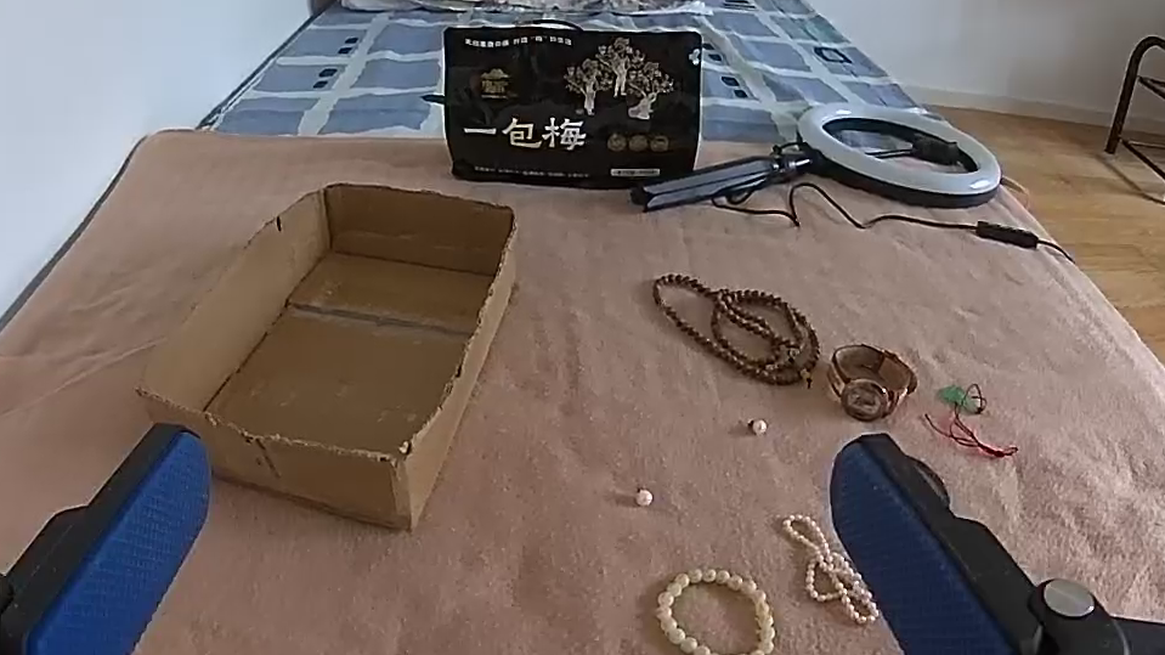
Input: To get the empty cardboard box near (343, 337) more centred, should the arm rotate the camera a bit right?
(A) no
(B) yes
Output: A
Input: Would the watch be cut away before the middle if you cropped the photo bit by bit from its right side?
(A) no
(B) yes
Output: B
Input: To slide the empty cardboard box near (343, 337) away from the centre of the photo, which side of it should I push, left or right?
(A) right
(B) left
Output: A
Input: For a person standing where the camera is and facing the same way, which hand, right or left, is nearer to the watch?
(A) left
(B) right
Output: B
